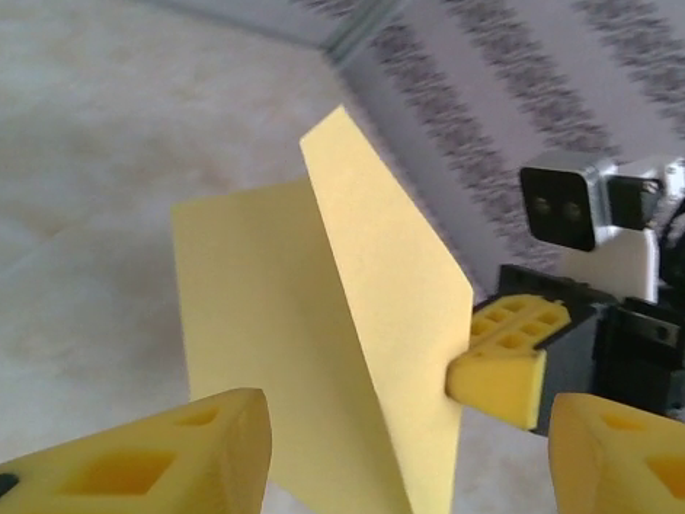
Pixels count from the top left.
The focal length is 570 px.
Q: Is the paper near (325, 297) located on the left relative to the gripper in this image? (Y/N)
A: Y.
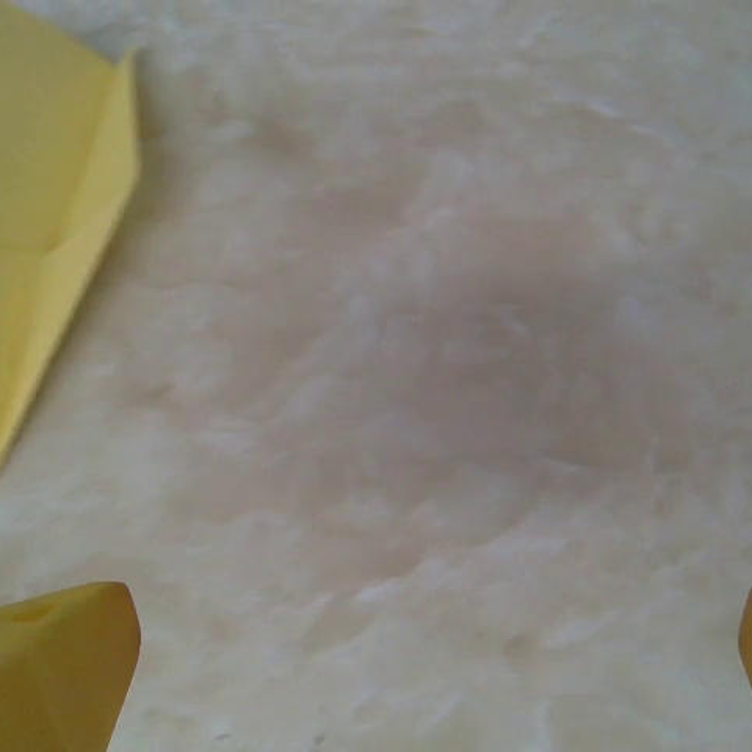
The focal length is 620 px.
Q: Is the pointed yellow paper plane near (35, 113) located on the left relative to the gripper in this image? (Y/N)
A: Y.
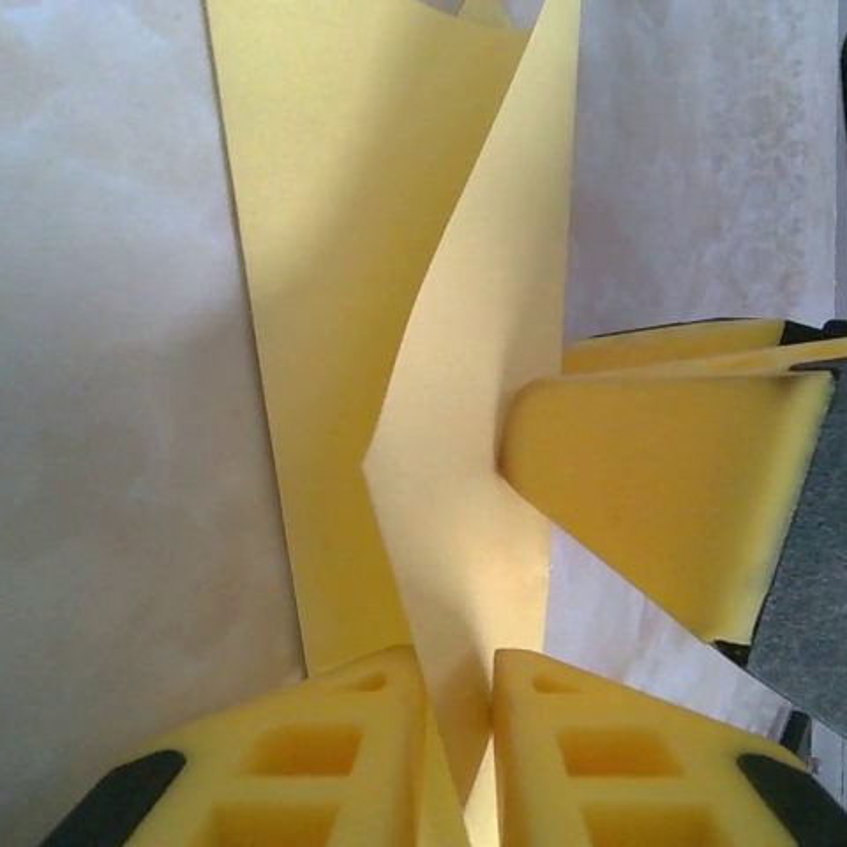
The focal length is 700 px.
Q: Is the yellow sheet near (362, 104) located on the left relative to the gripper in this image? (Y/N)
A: Y.
